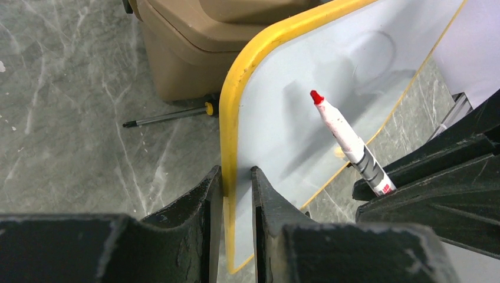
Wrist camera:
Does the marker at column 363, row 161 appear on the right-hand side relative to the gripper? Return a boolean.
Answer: True
